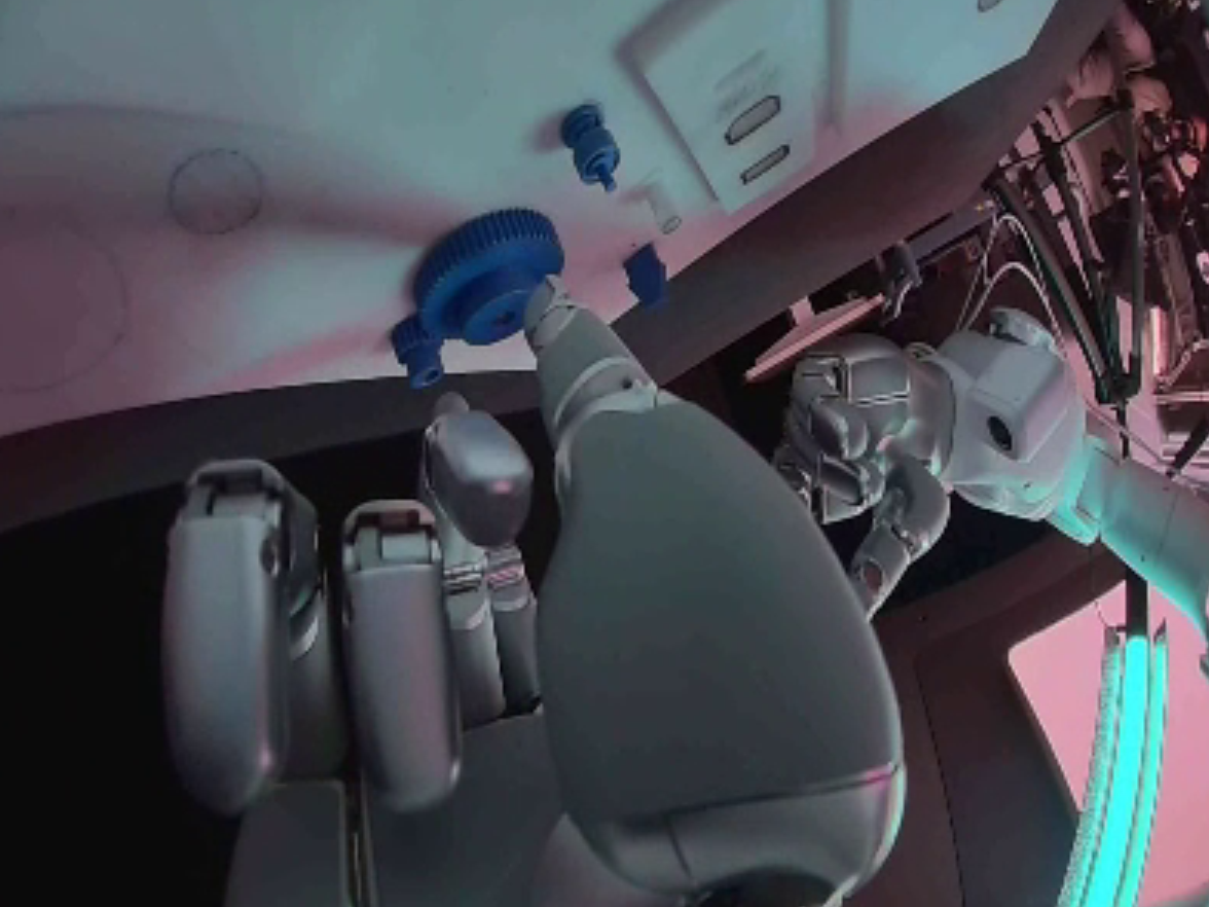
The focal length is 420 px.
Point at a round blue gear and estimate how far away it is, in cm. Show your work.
Pixel: (476, 285)
Edge pixels: (441, 338), (531, 209)
Size in pixels = √((531 − 441)² + (338 − 209)²) = 157 px
Physical size ≈ 5.4 cm
Distance from the camera = focal length × physical size / size in pixels = 420 × 5.4 / 157 = 14.4 cm
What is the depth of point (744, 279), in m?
0.342
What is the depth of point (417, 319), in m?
0.160
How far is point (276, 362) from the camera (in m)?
0.135
